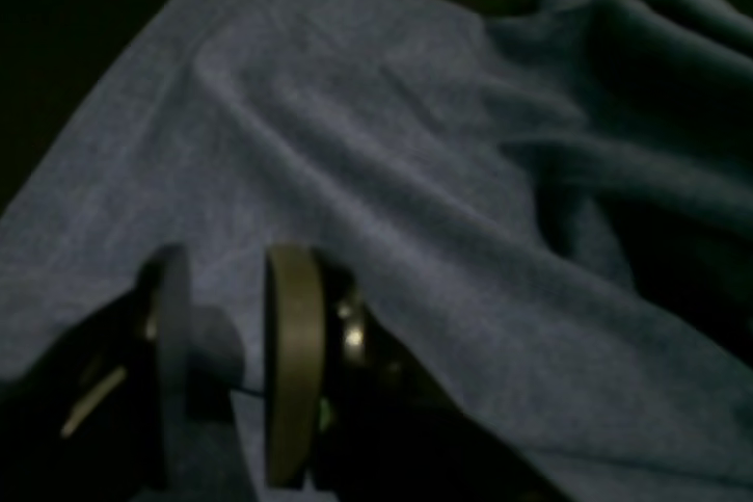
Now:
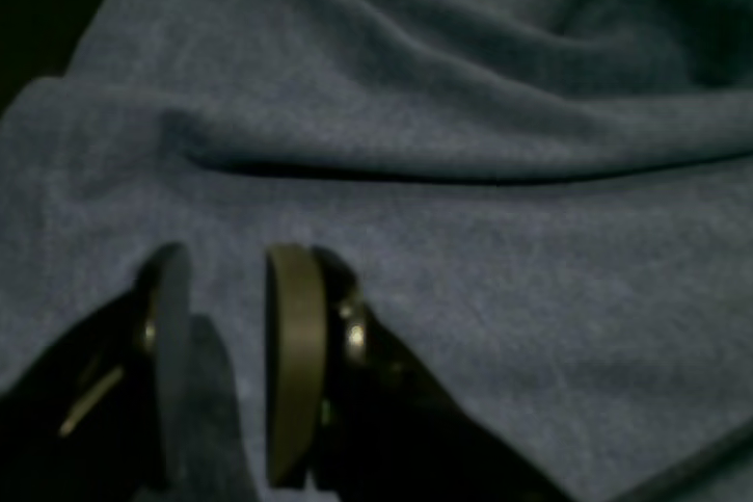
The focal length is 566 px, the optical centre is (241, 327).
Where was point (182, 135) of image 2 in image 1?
hidden
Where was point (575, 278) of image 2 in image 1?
out of view
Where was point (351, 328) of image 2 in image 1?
on the gripper
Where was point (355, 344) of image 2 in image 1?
on the gripper
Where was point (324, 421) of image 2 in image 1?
on the gripper
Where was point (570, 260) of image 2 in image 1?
out of view
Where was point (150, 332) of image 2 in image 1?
on the gripper
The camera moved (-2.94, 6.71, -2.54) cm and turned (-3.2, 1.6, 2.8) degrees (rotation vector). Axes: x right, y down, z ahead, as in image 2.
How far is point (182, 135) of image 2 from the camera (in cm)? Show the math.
Same point in image 1: hidden, so can't triangulate
Depth ≈ 19.9 cm
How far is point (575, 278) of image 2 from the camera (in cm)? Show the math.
Same point in image 1: out of view, so can't triangulate
Depth ≈ 18.8 cm
